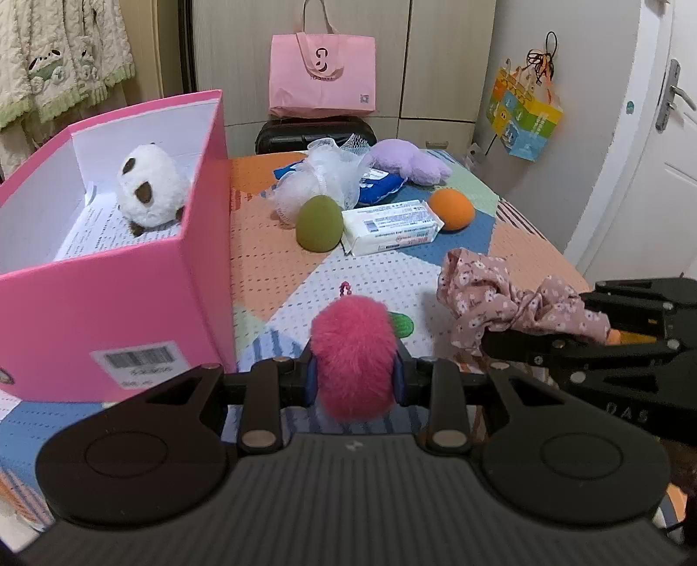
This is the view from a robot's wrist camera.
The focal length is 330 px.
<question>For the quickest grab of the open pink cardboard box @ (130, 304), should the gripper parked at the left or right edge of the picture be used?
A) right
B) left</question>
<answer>B)</answer>
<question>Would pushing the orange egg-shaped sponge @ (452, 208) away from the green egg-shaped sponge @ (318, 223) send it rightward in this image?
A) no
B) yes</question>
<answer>B)</answer>
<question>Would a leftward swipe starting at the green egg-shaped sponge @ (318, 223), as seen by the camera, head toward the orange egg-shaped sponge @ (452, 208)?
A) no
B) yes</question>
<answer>A)</answer>
